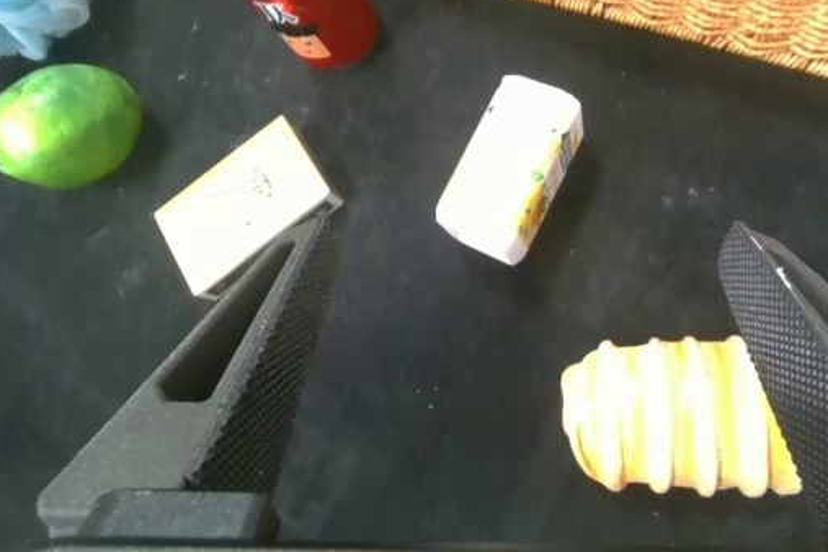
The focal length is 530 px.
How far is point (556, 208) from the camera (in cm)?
27.8
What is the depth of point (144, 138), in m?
0.347
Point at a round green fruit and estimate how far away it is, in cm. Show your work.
Location: (64, 118)
Endpoints: (63, 66), (63, 186)
Apparent span = 186 − 66 = 120 px
True span ≈ 7.0 cm
Depth = focal length × true span ÷ apparent span = 530 × 7.0 ÷ 120 = 30.9 cm
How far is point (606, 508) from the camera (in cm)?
24.0
